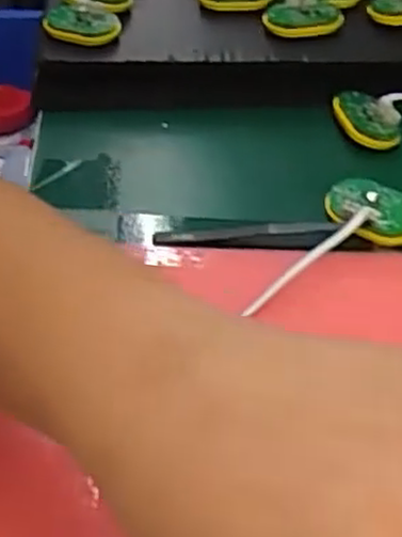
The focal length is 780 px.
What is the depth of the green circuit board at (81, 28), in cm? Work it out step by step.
Opposite edges: (42, 19), (122, 31)
Physical size ≈ 5.7 cm
Apparent size = √((122 - 42)² + (31 - 19)²) = 81 px
Depth = focal length · physical size / apparent size = 780 · 5.7 / 81 = 54.9 cm
